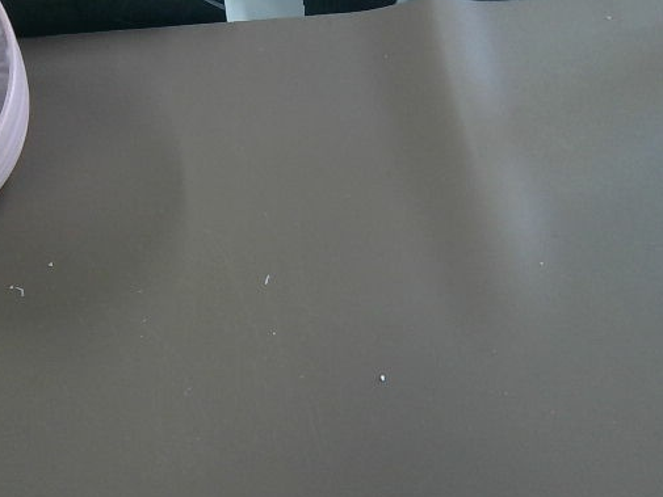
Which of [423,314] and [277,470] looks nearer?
[277,470]

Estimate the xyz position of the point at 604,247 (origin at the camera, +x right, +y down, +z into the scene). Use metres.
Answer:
(0.193, -0.001, 0.443)

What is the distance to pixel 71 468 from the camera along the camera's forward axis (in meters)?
0.377

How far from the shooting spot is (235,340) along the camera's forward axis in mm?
405

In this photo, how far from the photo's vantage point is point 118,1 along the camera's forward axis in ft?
1.415

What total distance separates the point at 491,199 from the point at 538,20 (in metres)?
0.156

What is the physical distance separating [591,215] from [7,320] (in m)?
0.410

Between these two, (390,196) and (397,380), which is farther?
(390,196)

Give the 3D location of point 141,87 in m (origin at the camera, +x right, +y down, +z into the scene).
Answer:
(-0.140, -0.119, 0.441)

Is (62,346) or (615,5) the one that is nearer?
(62,346)

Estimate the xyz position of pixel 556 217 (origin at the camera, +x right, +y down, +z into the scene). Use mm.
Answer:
(160, -23, 445)

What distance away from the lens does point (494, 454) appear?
15.84 inches

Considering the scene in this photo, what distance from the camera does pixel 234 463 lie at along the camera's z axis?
0.387 metres

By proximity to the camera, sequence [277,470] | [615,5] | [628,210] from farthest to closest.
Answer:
[615,5]
[628,210]
[277,470]

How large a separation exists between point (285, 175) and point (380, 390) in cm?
16.2

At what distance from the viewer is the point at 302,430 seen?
1.296 feet

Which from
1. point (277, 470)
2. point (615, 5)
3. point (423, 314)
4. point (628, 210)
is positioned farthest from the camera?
point (615, 5)

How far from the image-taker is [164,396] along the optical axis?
392 mm

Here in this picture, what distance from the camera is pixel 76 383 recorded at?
1.277 feet

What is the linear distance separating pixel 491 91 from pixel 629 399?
0.237 meters

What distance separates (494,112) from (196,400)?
0.974 ft

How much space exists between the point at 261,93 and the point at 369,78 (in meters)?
0.082

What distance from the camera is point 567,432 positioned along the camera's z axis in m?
0.410
